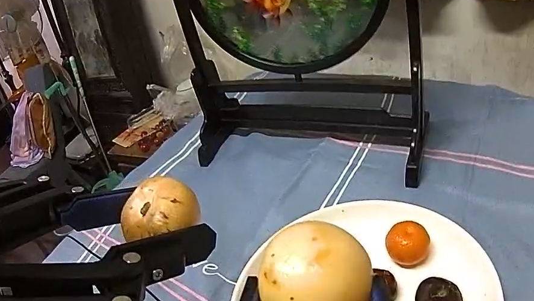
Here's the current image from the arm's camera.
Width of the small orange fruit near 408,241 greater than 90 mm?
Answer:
nope
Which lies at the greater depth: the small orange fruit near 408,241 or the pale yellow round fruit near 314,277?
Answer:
small orange fruit
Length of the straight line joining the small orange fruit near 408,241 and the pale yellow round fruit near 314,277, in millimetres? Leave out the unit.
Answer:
268
